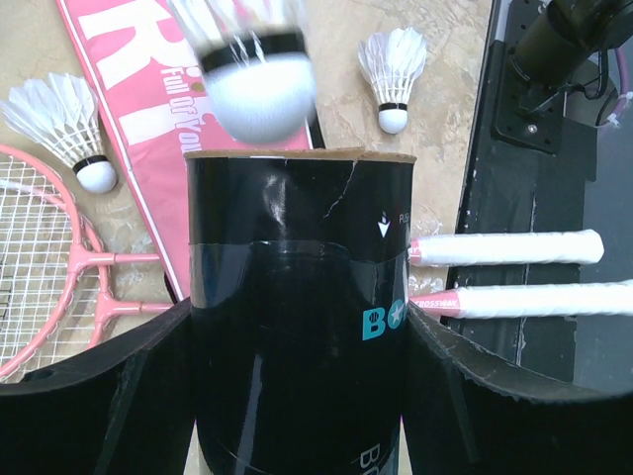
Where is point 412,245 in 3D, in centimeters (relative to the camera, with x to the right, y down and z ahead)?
(7.1, 0.4, 30.4)

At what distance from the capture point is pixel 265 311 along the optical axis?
93mm

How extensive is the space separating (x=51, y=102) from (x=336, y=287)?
0.288 meters

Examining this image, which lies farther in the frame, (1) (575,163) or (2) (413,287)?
(1) (575,163)

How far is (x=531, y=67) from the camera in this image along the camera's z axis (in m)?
0.382

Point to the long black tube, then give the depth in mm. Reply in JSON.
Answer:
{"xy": [297, 296], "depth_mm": 92}

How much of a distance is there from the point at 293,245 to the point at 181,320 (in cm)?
4.3

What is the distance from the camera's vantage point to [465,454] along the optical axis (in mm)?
75

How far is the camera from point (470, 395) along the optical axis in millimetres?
74

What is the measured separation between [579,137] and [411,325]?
39.1 cm

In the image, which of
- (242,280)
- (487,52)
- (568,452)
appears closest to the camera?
(568,452)

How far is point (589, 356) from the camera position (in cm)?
32.1

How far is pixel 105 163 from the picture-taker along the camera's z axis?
29.3cm

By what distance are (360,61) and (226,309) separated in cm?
32.5

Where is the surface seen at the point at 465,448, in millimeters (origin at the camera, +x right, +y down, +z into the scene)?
(28, 41, 75)

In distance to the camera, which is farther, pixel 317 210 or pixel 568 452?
pixel 317 210

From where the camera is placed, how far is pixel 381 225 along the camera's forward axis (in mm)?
96

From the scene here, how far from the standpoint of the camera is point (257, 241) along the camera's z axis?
91mm
